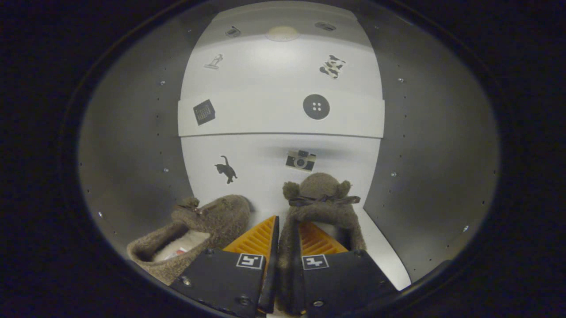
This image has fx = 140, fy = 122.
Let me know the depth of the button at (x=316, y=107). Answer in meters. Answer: 0.185m
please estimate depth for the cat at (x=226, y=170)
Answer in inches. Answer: 8.6in
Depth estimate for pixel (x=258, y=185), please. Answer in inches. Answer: 8.9in
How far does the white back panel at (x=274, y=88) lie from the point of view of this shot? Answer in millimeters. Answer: 177mm
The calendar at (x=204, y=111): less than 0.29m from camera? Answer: Yes
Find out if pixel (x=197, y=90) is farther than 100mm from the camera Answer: Yes
